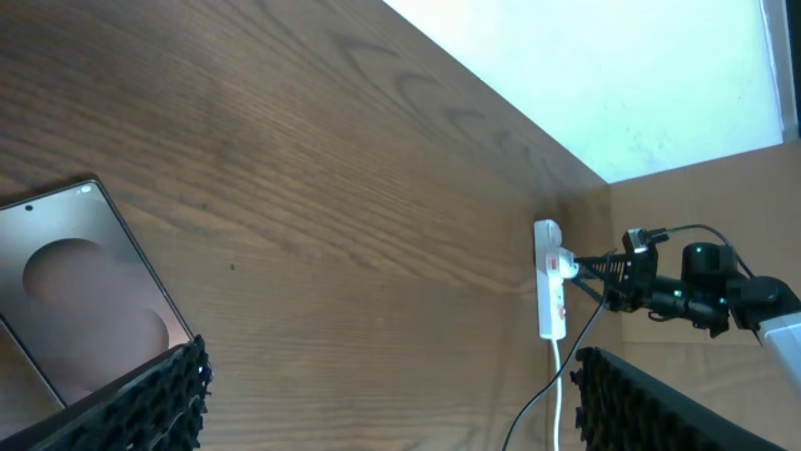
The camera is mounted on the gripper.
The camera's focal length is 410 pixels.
Q: Give the along-axis distance from the fingertip plane to the phone located at column 90, row 313.
A: 5.3 inches.
Q: Does the phone located at column 90, row 313 lie on the left-hand or right-hand side of the gripper?
A: Left.
